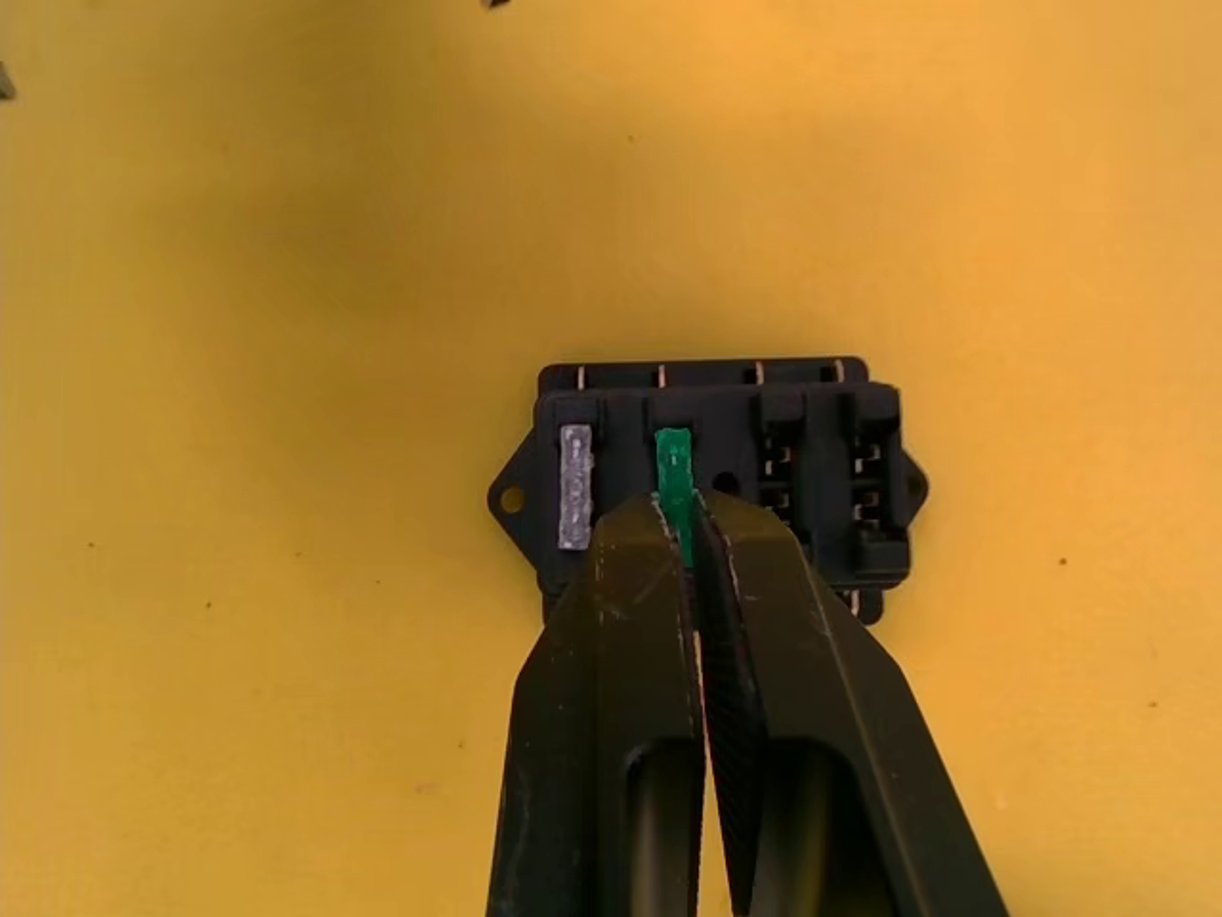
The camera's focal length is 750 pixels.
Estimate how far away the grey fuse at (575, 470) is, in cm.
12.5
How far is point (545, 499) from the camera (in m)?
0.130
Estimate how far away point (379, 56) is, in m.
0.158
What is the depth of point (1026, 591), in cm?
14.5
